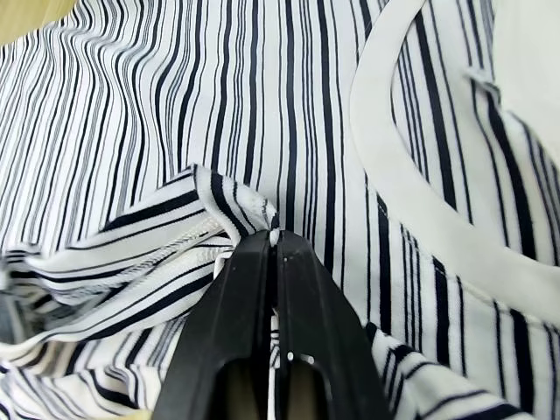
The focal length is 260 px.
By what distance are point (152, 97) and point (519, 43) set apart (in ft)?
0.585

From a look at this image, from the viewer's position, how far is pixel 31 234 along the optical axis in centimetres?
16.1

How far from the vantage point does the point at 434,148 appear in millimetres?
105

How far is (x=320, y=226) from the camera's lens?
0.358 ft

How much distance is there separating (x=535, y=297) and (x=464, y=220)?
0.031 meters

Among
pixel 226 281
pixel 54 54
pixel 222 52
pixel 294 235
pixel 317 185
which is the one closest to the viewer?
pixel 226 281

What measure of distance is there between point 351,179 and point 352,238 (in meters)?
0.025

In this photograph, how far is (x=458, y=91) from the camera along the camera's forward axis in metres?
0.108

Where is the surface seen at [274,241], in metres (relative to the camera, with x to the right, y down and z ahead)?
(-0.003, 0.006, 0.088)

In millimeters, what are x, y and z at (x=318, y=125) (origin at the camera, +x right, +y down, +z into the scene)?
(17, -46, 122)

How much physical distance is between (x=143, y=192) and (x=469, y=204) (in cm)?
14.9

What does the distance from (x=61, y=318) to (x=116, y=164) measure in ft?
0.282

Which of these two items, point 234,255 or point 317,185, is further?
point 317,185

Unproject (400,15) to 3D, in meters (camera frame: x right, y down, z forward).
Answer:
(0.055, -0.098, 0.123)

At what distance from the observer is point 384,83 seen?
4.61 inches

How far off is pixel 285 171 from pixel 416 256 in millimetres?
64

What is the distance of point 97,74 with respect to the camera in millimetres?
183

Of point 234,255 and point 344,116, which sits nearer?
point 234,255

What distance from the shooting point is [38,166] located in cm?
17.8

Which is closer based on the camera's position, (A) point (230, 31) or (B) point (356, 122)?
(B) point (356, 122)

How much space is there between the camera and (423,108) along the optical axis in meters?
0.110

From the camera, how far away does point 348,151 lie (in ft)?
0.376

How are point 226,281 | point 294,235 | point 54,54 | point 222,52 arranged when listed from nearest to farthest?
point 226,281 < point 294,235 < point 222,52 < point 54,54
